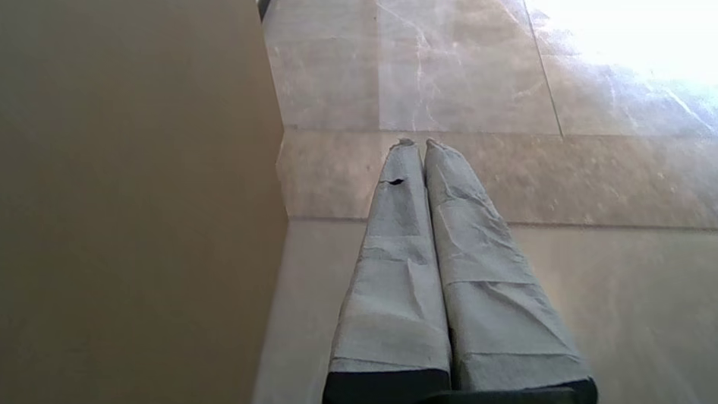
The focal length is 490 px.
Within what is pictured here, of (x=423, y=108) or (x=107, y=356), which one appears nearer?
(x=107, y=356)

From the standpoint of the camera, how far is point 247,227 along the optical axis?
0.699m

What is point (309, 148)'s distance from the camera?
41.96 inches

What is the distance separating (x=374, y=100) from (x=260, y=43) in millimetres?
358

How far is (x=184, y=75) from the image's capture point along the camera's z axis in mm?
493

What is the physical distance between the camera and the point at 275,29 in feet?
4.545

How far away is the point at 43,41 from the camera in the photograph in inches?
11.72

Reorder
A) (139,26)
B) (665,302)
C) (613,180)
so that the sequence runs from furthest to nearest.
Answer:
1. (613,180)
2. (665,302)
3. (139,26)

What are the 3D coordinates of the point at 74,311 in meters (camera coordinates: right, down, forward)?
(-0.188, 0.072, 0.335)

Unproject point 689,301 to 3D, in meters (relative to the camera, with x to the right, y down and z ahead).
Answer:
(0.543, 0.164, 0.793)

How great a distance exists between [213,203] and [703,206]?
893mm

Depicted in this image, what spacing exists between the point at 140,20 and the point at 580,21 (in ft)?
4.236

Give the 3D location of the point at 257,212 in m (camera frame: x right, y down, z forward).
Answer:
(-0.152, 0.015, 0.747)

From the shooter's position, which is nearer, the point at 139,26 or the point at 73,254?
the point at 73,254

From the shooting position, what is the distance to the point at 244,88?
0.678 m

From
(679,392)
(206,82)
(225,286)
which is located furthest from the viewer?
(679,392)

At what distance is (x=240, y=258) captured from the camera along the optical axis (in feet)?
2.208

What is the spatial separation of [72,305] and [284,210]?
57.6 centimetres

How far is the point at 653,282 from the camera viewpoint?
81.8cm

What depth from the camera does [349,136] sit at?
3.560ft

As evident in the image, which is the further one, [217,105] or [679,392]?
[679,392]

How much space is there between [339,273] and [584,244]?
1.448 feet

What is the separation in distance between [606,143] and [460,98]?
33.7 centimetres
